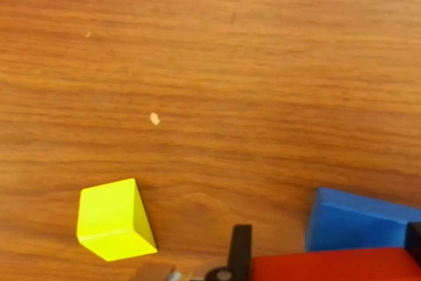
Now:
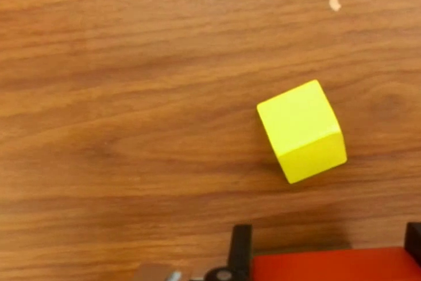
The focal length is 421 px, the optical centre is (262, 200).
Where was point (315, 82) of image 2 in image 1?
[132, 180]
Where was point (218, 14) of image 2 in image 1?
[56, 108]
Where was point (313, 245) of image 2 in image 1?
out of view
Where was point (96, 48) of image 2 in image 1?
out of view
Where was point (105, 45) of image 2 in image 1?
out of view
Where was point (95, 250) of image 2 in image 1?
out of view
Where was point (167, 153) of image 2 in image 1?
[3, 215]
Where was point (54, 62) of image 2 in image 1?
out of view
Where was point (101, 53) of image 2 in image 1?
out of view
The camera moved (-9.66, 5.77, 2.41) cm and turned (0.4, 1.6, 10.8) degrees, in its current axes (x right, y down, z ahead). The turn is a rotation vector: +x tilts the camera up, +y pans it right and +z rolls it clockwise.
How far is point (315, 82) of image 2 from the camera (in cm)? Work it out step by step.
Match in image 1: (132, 180)
Lens distortion: small
With the camera's turn undone = (132, 180) rotated by (-0.4, -1.6, -10.8) degrees = (118, 209)
Shift in x = 118 − 315 = -197 px
Pixels from centre = 118 − 262 = -144 px
Depth = (focal length × move right − pixels from centre × move ahead) ÷ shift = (421 × (-9.66) − (-144) × 2.41) ÷ (-197) = (-4066.86 − (-347.04)) ÷ (-197) = -3719.82 ÷ (-197) = 18.9 cm
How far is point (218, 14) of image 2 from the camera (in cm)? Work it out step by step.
Match in image 1: (56, 108)
Lens distortion: small
With the camera's turn undone = (56, 108) rotated by (-0.4, -1.6, -10.8) degrees = (28, 152)
Shift in x = 28 − 218 = -190 px
Pixels from centre = 28 − 262 = -234 px
Depth = (focal length × move right − pixels from centre × move ahead) ÷ shift = (421 × (-9.66) − (-234) × 2.41) ÷ (-190) = (-4066.86 − (-563.94)) ÷ (-190) = -3502.92 ÷ (-190) = 18.4 cm
